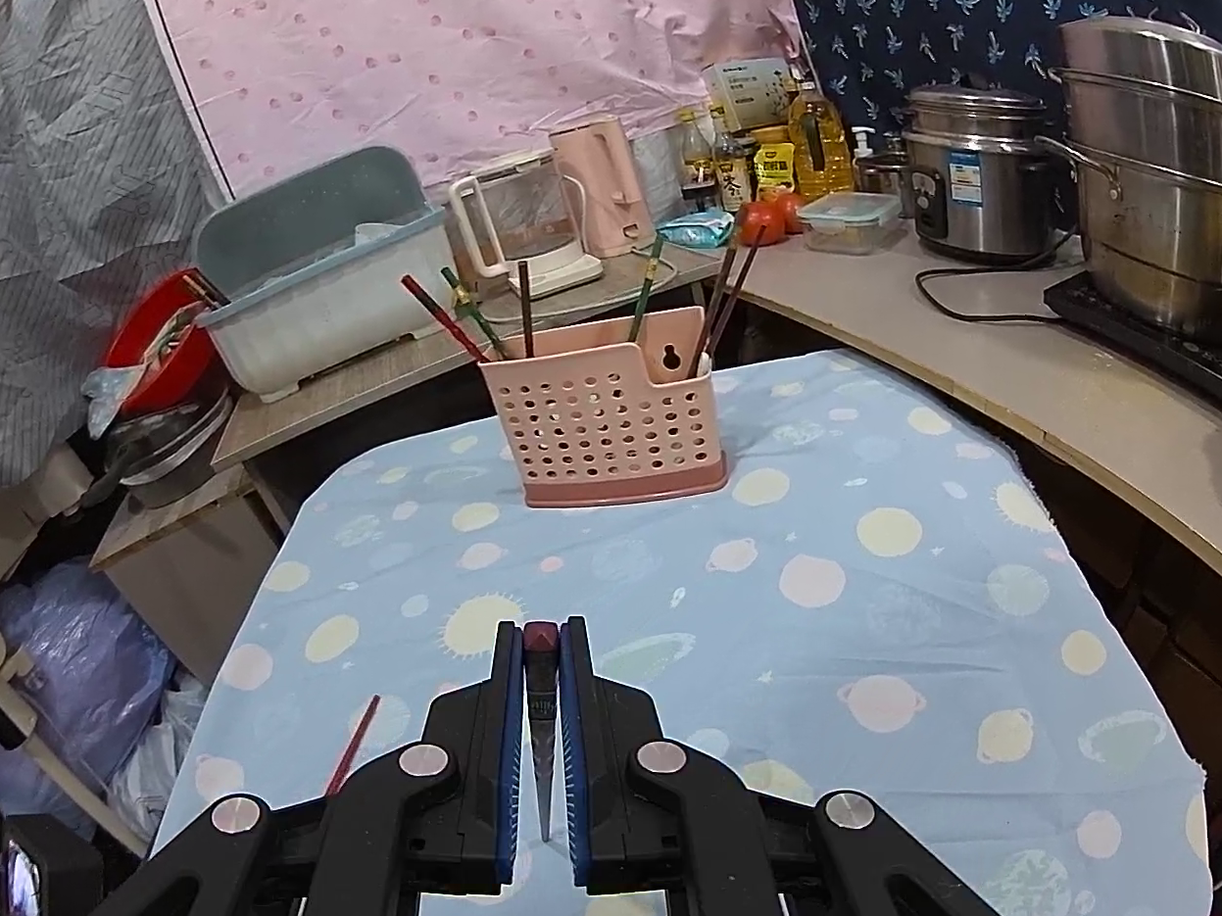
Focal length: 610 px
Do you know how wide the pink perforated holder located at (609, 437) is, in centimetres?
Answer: Around 18.4 cm, I'd say.
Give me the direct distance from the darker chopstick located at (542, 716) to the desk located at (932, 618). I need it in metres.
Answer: About 0.333 m, straight-line.
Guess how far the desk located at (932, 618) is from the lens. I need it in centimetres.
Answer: Roughly 33.4 cm from the viewpoint.
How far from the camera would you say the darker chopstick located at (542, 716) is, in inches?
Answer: About 4.8 in.
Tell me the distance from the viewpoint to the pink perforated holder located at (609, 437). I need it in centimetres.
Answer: The depth is 50.8 cm.
